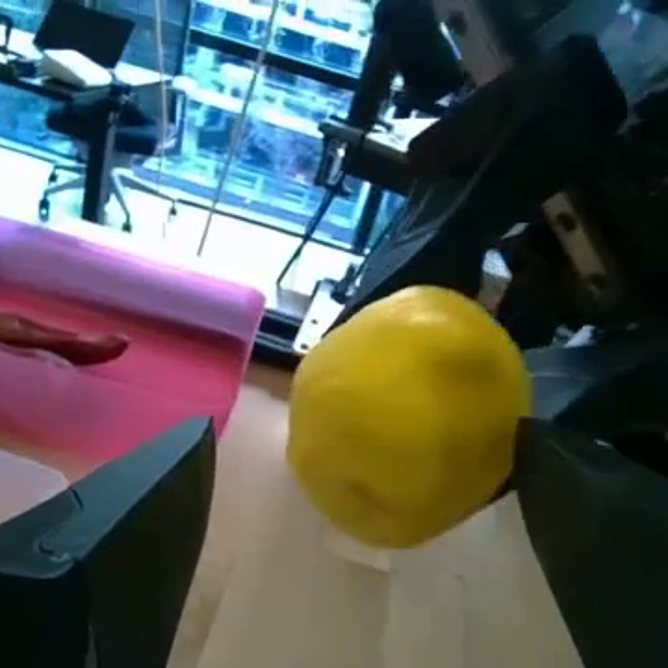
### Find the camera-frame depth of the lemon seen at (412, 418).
I'd say 11.3 centimetres.

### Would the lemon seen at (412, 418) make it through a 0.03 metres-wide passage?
no

